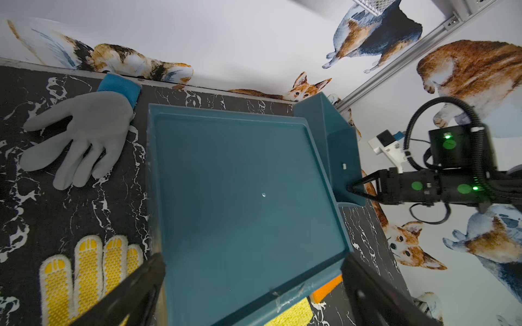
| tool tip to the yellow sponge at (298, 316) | 0.37 m |
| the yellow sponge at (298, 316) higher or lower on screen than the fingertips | Lower |
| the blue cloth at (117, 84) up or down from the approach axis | Up |
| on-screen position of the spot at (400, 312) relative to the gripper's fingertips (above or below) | Below |
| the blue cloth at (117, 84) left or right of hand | Left |
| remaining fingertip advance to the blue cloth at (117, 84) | 0.32 m |
